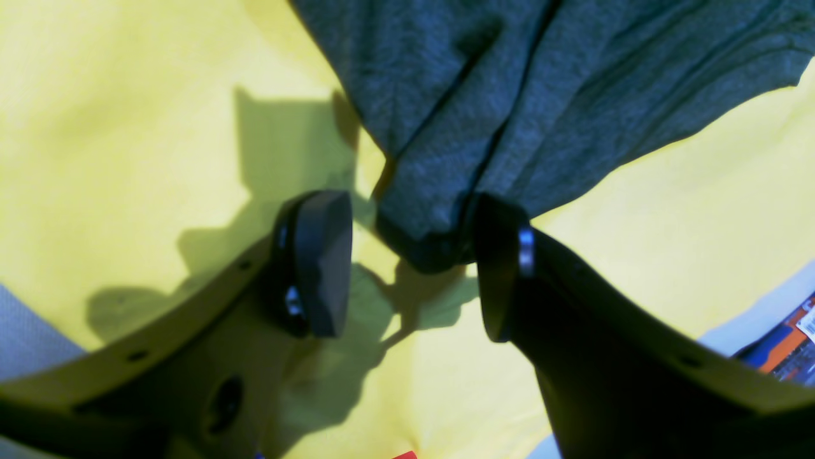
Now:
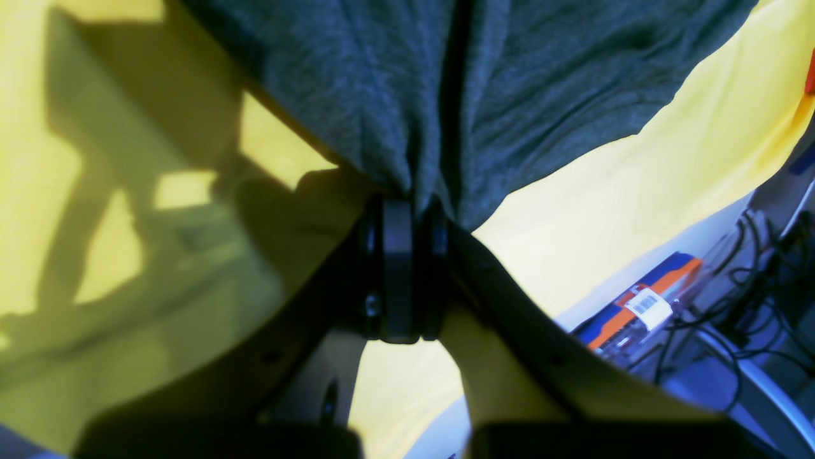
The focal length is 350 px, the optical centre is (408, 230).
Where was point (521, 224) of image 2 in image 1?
[645, 207]
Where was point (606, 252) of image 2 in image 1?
[770, 254]
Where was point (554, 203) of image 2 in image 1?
[690, 181]
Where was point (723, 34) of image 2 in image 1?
out of view
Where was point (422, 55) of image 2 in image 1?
out of view
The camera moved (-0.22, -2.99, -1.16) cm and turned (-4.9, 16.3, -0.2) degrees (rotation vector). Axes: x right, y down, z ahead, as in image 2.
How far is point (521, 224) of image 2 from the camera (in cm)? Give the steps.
Same point in image 1: (645, 207)
Lens distortion: small
Without the rotation = (645, 207) rotated by (4.9, -16.3, 0.2) degrees = (522, 182)
Disparity in y = 182 − 224 = -42 px
Pixels from centre = 182 − 230 = -48 px
Depth = (focal length × move down − pixels from centre × move ahead) ÷ disparity = (350 × (-2.99) − (-48) × (-1.16)) ÷ (-42) = (-1046.5 − 55.68) ÷ (-42) = -1102.18 ÷ (-42) = 26.2 cm
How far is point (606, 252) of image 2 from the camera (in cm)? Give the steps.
Same point in image 1: (770, 254)
Lens distortion: small
Without the rotation = (770, 254) rotated by (4.9, -16.3, 0.2) degrees = (607, 223)
Disparity in y = 223 − 252 = -29 px
Pixels from centre = 223 − 230 = -7 px
Depth = (focal length × move down − pixels from centre × move ahead) ÷ disparity = (350 × (-2.99) − (-7) × (-1.16)) ÷ (-29) = (-1046.5 − 8.12) ÷ (-29) = -1054.62 ÷ (-29) = 36.4 cm
